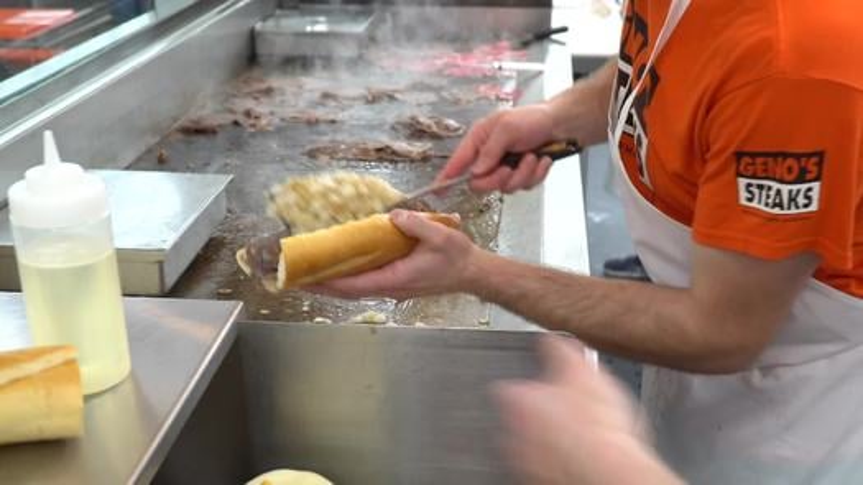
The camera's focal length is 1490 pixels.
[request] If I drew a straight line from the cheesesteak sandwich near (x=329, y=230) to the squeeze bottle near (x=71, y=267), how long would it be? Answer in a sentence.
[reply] In the real scene, the cheesesteak sandwich near (x=329, y=230) and the squeeze bottle near (x=71, y=267) are separated by 0.26 m, point to point.
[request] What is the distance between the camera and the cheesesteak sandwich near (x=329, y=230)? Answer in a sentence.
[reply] Along the camera's viewing axis, the cheesesteak sandwich near (x=329, y=230) is 1.34 m out.
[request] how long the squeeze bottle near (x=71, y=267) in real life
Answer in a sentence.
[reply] Taking its longest dimension, the squeeze bottle near (x=71, y=267) measures about 0.20 m.
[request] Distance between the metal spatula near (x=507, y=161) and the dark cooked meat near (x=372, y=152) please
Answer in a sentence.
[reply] The distance separating the metal spatula near (x=507, y=161) and the dark cooked meat near (x=372, y=152) is roughly 0.41 m.
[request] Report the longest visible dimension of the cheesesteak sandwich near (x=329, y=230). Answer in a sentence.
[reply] Physically, the cheesesteak sandwich near (x=329, y=230) is about 0.20 m in length.
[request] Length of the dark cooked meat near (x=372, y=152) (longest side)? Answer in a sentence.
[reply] Lengthwise, the dark cooked meat near (x=372, y=152) comes in at around 0.17 m.
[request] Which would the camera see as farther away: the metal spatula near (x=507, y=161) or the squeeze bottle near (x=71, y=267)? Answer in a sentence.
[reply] Of the metal spatula near (x=507, y=161) and the squeeze bottle near (x=71, y=267), the more distant from the viewpoint is the metal spatula.
